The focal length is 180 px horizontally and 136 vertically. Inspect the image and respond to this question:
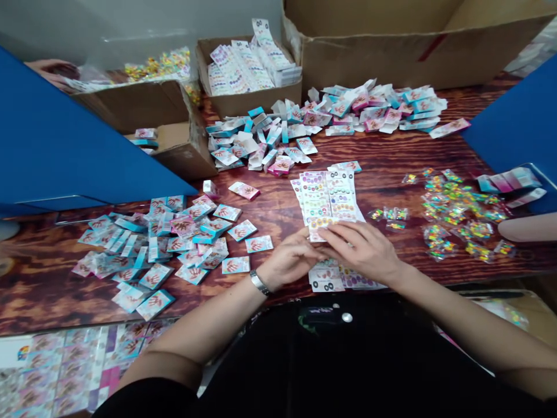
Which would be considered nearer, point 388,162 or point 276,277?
point 276,277

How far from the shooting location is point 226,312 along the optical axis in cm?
25.6

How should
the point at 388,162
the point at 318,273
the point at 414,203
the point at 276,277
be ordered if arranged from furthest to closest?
the point at 388,162
the point at 414,203
the point at 318,273
the point at 276,277

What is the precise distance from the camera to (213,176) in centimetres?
52.2

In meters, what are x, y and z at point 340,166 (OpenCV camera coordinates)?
(0.173, -0.156, 0.498)

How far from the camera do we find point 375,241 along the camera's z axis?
0.261 meters

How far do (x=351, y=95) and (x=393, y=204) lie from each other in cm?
43.5

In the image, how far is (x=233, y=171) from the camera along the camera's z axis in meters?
0.536

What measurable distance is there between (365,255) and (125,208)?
61.4cm

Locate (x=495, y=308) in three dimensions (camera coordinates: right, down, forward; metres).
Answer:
(0.561, 0.342, 0.439)

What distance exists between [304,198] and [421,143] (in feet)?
1.411

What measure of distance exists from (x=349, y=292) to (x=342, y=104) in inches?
25.57

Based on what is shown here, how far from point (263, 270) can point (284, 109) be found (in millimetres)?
555

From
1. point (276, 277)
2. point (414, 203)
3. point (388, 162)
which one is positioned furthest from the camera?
point (388, 162)

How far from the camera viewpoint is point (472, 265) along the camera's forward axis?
38.7 centimetres

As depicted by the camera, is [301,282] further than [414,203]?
No

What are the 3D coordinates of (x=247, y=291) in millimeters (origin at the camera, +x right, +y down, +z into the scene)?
(-46, 167, 277)

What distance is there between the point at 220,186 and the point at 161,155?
160 millimetres

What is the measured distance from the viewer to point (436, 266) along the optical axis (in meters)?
0.385

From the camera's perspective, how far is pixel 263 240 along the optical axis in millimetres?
422

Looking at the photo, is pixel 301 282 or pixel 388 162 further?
pixel 388 162

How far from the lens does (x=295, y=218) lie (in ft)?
1.504

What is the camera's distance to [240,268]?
39.9cm
